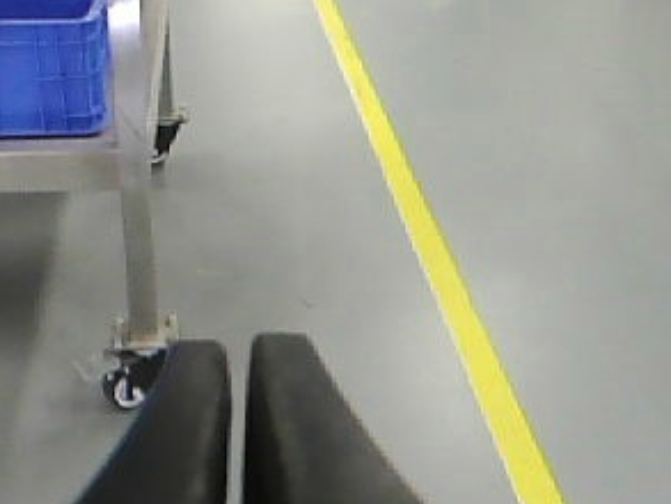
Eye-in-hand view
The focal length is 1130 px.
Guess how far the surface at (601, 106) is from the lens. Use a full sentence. From the lens, the surface at (601, 106) is about 2484 millimetres away.
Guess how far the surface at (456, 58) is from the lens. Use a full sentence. From the lens, the surface at (456, 58) is about 2698 millimetres away.
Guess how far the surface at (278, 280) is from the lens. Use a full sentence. From the lens, the surface at (278, 280) is about 1843 millimetres away.
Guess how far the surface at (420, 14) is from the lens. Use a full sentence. From the lens, the surface at (420, 14) is about 2948 millimetres away.
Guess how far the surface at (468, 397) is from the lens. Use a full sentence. From the lens, the surface at (468, 397) is about 1618 millimetres away.
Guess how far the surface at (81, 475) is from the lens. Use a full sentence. From the lens, the surface at (81, 475) is about 1450 millimetres away.
